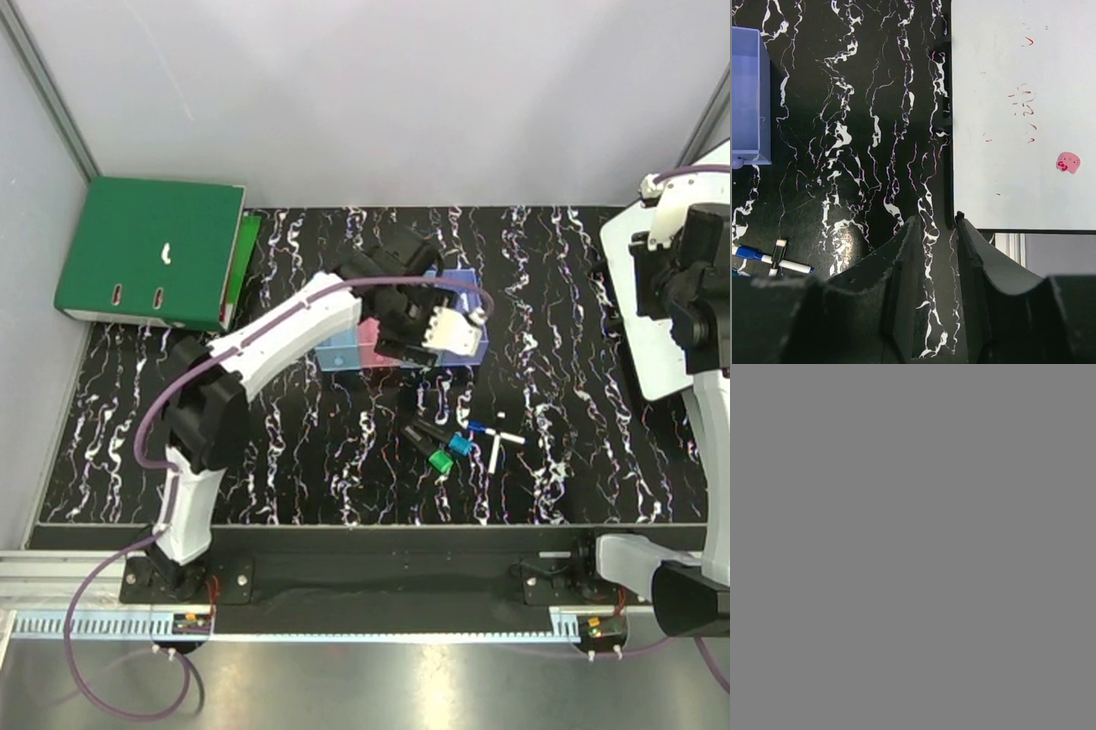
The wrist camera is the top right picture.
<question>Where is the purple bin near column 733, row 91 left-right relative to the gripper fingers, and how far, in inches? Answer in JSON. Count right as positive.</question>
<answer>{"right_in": -11.8}</answer>
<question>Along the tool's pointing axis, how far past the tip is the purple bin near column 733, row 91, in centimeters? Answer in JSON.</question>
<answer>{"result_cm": 30.2}</answer>
